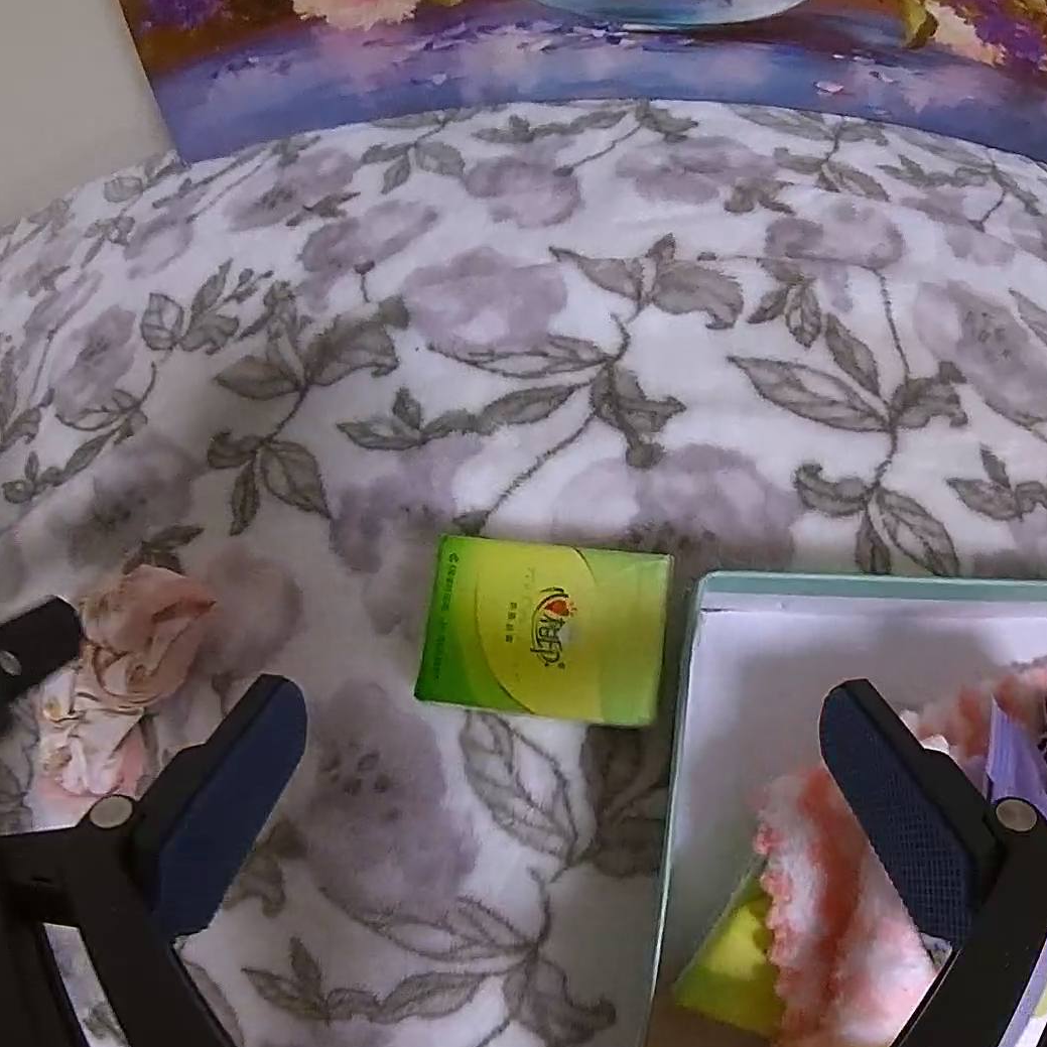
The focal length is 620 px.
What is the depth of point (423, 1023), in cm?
13.1
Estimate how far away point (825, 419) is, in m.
0.20
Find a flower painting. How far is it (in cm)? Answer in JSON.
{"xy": [471, 4], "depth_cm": 24.5}
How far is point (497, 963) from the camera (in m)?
0.14
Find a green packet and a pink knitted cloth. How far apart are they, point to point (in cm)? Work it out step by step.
Green packet: at (532, 627), depth ≈ 15.6 cm
Pink knitted cloth: at (851, 959), depth ≈ 9.9 cm
Difference in the image plane ≈ 10.2 cm
Depth difference = 15.6 − 9.9 = 5.7 cm
Straight-line distance = √(difference in the image plane² + depth difference²) = √(10.2² + 5.7²) = 11.7 cm
